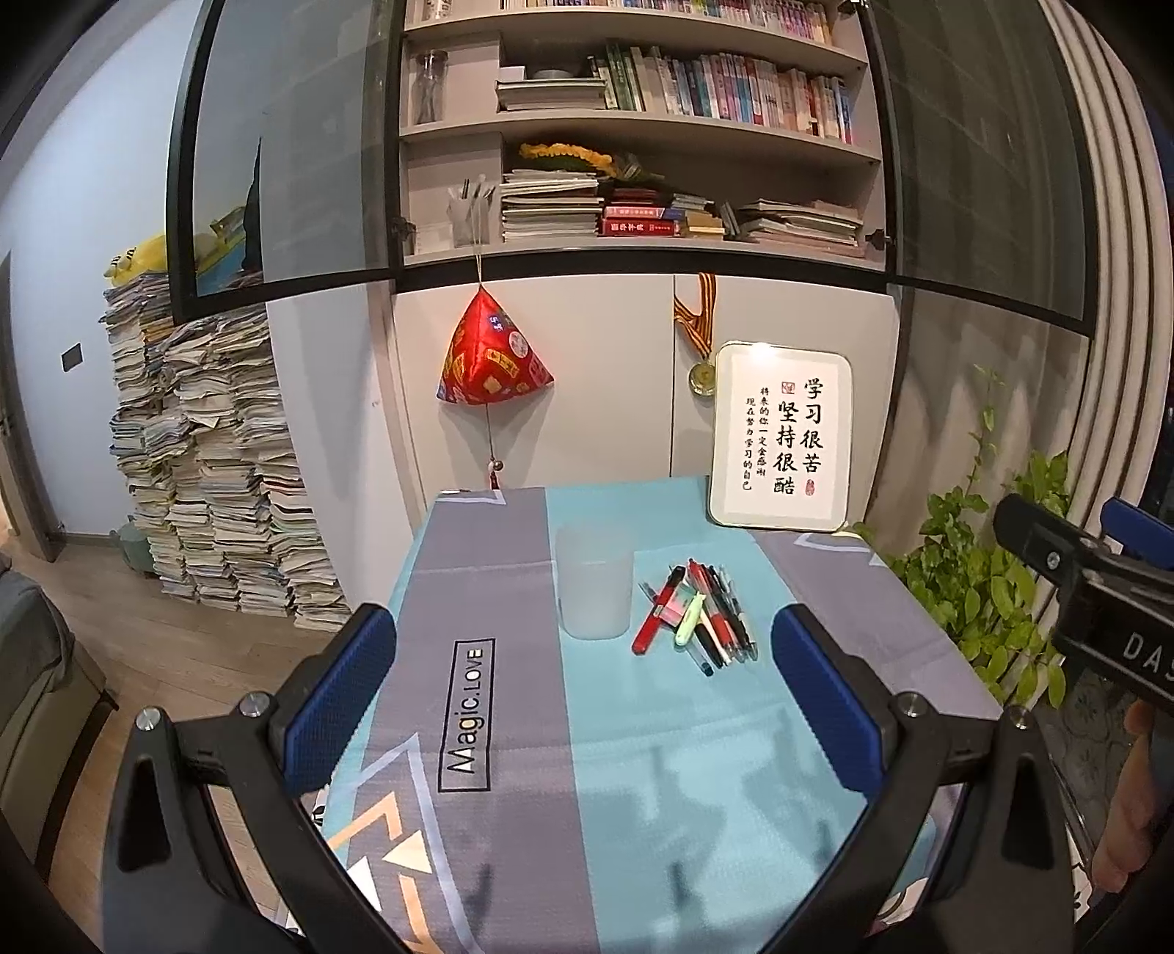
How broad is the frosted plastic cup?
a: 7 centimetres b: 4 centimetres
a: 7 centimetres

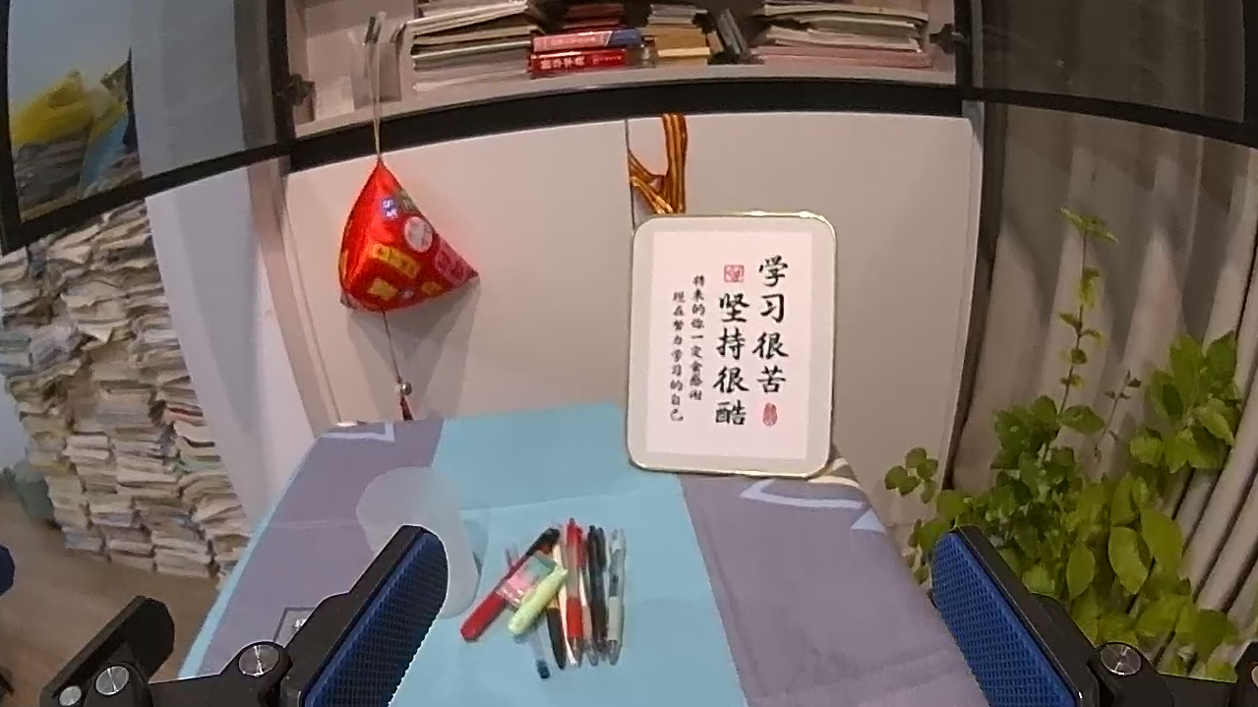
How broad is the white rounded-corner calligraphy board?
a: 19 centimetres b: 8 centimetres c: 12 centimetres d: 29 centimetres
a: 19 centimetres

